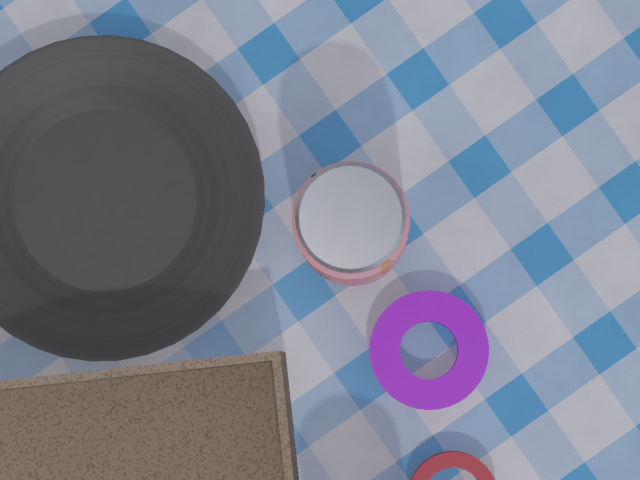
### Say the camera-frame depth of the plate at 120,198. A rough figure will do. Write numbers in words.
one hundred twenty-nine centimetres

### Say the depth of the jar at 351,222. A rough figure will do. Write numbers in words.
one hundred eighteen centimetres

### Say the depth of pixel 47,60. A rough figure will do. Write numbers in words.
one hundred twenty-eight centimetres

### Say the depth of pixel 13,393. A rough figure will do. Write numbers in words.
one hundred twenty-nine centimetres

